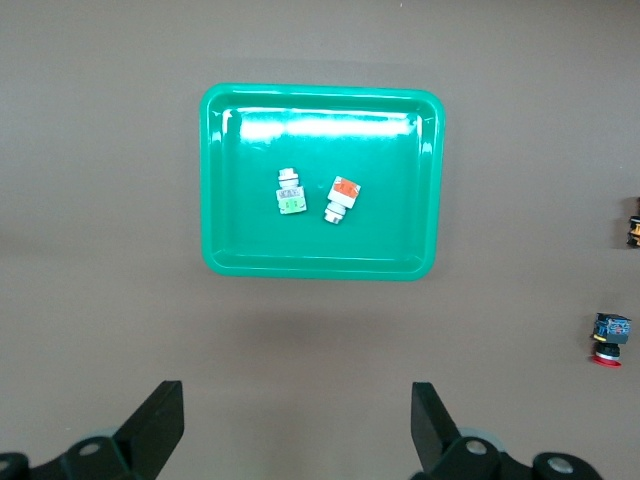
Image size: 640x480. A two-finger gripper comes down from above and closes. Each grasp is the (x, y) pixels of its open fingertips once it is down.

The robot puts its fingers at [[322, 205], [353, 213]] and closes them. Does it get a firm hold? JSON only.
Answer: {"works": true}

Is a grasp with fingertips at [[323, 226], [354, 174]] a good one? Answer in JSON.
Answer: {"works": true}

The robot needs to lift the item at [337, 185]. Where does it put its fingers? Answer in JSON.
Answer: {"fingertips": [[321, 192], [356, 209]]}

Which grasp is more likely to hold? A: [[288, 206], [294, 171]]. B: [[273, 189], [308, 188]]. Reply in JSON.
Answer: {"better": "B", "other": "too_narrow"}

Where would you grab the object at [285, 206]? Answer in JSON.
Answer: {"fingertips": [[271, 194], [310, 187]]}

